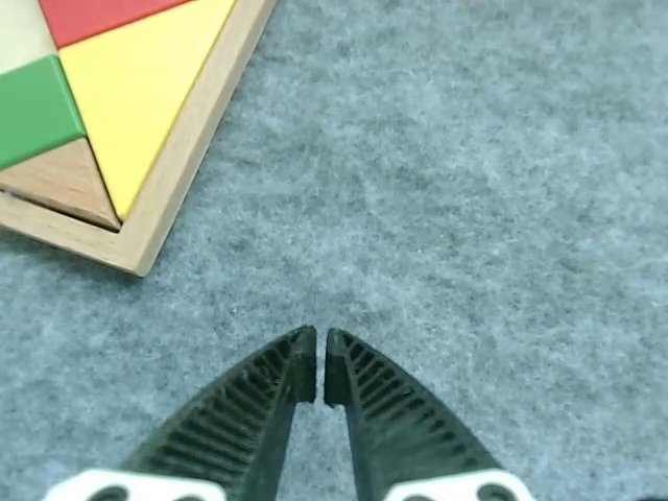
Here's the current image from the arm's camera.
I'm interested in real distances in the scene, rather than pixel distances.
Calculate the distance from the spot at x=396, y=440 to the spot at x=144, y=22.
About 159 mm.
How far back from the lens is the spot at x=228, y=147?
About 161 mm.
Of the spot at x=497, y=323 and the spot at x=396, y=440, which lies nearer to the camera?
The spot at x=396, y=440.
